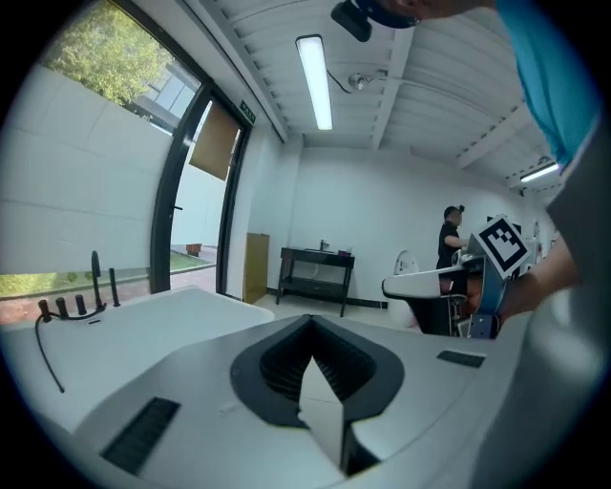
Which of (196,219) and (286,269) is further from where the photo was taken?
(286,269)

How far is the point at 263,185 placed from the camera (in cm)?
200.8

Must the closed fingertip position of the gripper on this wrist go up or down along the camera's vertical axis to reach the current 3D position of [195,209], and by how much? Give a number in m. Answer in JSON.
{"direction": "up", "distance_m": 0.400}

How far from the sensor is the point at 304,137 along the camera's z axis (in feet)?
7.850

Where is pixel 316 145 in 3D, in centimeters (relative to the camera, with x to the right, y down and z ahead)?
(14.3, -183.6, 245.8)

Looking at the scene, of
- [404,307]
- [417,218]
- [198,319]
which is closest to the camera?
[198,319]

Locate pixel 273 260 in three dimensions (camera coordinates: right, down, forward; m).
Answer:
(-0.598, 0.319, 2.374)

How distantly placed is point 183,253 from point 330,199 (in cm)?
220.7

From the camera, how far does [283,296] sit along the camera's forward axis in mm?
2379

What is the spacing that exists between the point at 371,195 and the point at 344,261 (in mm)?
1247

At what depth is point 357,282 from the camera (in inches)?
89.87

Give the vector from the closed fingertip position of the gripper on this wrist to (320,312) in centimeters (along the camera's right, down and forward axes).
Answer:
(15.6, 98.4, 184.6)

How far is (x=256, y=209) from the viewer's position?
1.924 metres

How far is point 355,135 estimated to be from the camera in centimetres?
215.1

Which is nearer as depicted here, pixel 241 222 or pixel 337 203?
pixel 241 222

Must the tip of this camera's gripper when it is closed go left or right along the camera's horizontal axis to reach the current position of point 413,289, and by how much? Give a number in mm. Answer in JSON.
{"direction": "right", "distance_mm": 114}

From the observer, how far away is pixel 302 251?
6.430ft

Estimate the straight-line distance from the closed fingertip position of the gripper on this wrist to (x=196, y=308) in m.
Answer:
1.140

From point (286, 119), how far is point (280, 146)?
1.581 feet

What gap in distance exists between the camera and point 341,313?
1.875 metres

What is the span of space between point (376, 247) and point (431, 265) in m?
1.042

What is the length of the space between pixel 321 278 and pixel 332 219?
1015 mm

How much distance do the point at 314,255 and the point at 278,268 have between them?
0.788 metres

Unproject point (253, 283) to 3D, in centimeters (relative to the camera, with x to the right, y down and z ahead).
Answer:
(-80.5, 60.7, 196.7)

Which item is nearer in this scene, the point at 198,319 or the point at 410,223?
the point at 198,319

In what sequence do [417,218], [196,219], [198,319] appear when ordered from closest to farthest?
[198,319] → [196,219] → [417,218]

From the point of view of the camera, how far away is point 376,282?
7.258 ft
